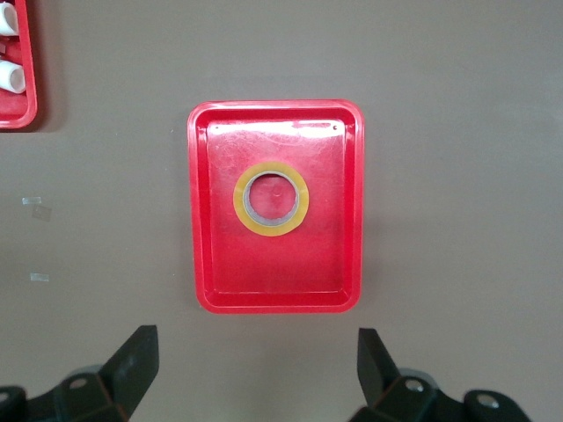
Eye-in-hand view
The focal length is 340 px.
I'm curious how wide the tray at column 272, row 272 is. It's about 26.6 centimetres across.
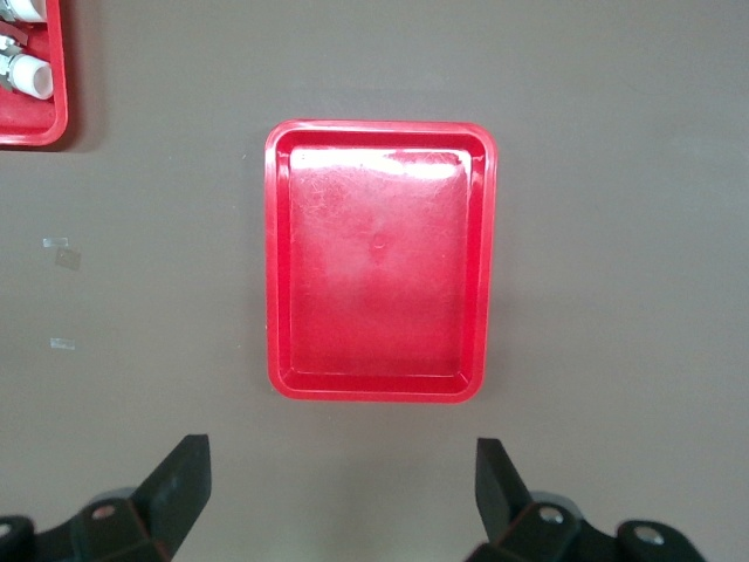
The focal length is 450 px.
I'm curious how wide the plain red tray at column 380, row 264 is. It's about 26.5 centimetres across.
